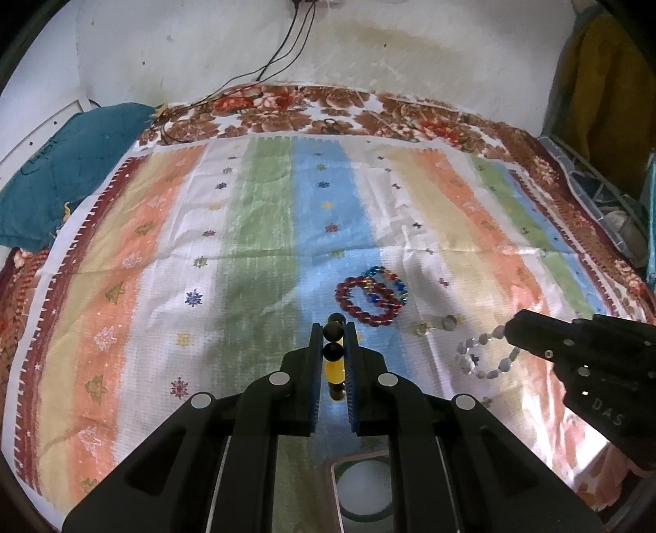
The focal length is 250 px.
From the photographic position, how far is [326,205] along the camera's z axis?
0.41 m

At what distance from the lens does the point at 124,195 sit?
39.4 cm

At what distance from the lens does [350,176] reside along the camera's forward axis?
475 mm

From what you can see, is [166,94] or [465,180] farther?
[166,94]

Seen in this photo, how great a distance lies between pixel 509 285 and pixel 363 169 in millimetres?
362

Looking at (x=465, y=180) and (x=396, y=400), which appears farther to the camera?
(x=465, y=180)

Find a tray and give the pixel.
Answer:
(334, 484)

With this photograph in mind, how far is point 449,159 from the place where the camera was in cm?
60.9

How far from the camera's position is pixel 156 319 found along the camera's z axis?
0.819 feet

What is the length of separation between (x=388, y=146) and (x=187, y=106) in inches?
27.47

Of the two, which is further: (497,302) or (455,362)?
(497,302)

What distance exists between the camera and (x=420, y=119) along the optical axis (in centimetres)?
70.4

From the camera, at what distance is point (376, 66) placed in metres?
0.67

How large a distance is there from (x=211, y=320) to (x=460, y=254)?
1.218 ft

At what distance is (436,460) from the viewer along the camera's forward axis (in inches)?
1.63

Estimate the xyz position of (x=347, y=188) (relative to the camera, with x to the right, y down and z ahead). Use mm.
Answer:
(27, -152, 449)

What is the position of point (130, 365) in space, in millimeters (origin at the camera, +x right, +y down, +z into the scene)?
(-233, 109, 205)

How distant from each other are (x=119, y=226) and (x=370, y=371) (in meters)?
0.49
